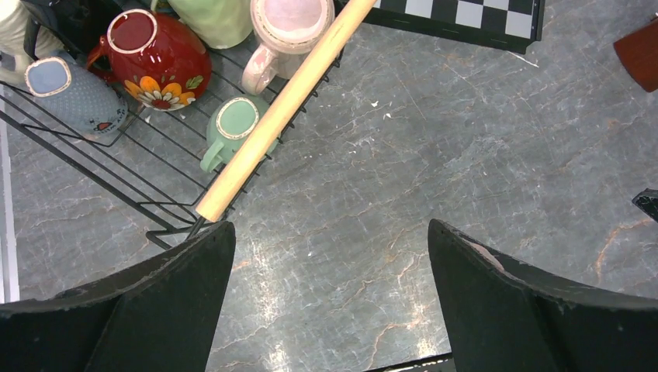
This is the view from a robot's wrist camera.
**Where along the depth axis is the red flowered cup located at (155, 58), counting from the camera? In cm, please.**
About 36.2 cm

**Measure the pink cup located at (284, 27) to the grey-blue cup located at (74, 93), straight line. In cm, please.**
About 23.4 cm

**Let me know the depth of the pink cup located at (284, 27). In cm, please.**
About 32.6 cm

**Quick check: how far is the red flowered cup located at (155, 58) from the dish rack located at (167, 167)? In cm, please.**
About 14.7 cm

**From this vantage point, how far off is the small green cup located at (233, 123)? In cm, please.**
About 37.1 cm

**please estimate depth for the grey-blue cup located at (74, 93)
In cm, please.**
About 35.1 cm

